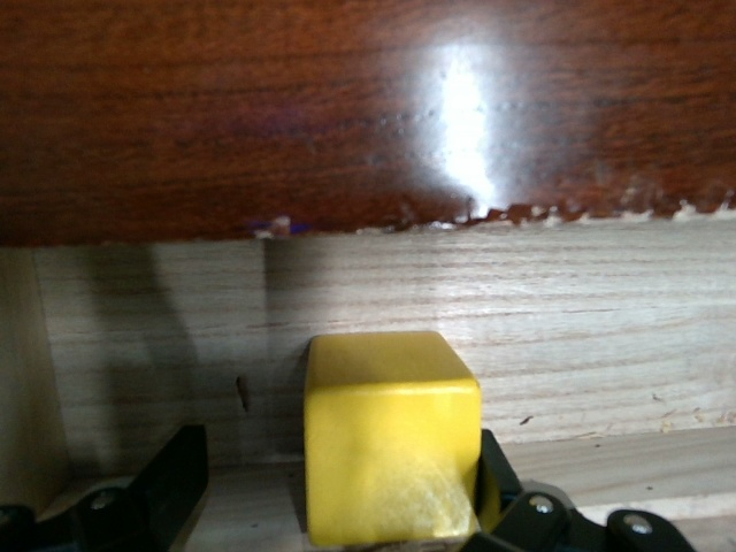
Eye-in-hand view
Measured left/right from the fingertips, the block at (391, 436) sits 1.6 centimetres to the right.
